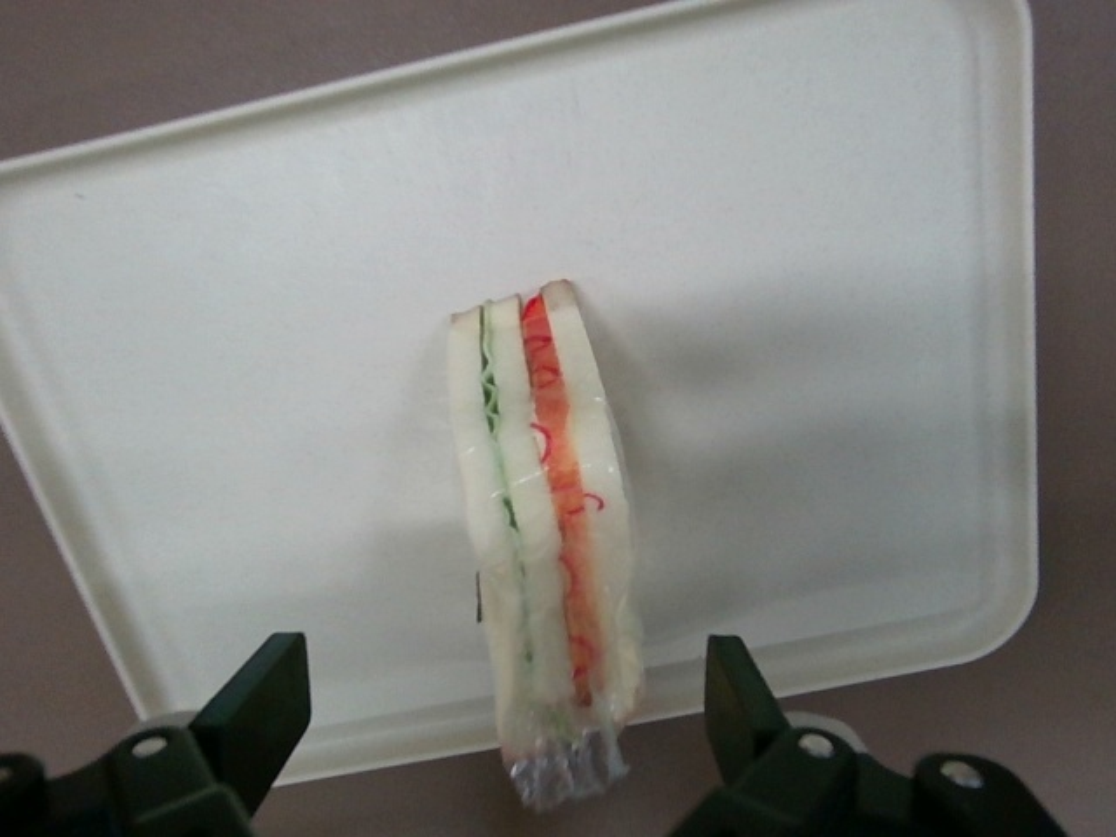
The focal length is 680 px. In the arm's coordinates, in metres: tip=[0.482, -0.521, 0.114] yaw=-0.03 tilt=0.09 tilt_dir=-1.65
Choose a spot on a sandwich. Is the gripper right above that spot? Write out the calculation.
Sandwich: at (543, 525)
Going straight down, the gripper lands at: (519, 591)
Offset right in the picture: about 0.007 m
Offset up in the picture: about 0.015 m
Picture right, in the arm's axes = (cos(yaw), sin(yaw)) = (cos(-0.03), sin(-0.03)) = (1.000, -0.030)
Picture up, in the arm's axes = (-sin(yaw), cos(yaw)) = (0.030, 1.000)
Move = offset right * picture right + offset up * picture up = 0.007 * (1.000, -0.030) + 0.015 * (0.030, 1.000) = (0.007, 0.015) m
New position = tip + move = (0.482, -0.521) + (0.007, 0.015) = (0.489, -0.506) m
Length of the move = sqrt(0.007^2 + 0.015^2) = 0.017 m
Lined up (within 0.02 m)? 0.017 < 0.02, so yes
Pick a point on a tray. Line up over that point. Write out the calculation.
Tray: at (837, 262)
Going straight down, the gripper lands at: (519, 591)
Offset right in the picture: about 0.112 m
Offset up in the picture: about 0.087 m
Picture right, in the arm's axes = (cos(yaw), sin(yaw)) = (cos(-0.03), sin(-0.03)) = (1.000, -0.030)
Picture up, in the arm's axes = (-sin(yaw), cos(yaw)) = (0.030, 1.000)
Move = offset right * picture right + offset up * picture up = 0.112 * (1.000, -0.030) + 0.087 * (0.030, 1.000) = (0.115, 0.084) m
New position = tip + move = (0.482, -0.521) + (0.115, 0.084) = (0.597, -0.437) m
Length of the move = sqrt(0.115^2 + 0.084^2) = 0.142 m
Lined up to begin with (within 0.02 m)? 0.142 >= 0.02, so no
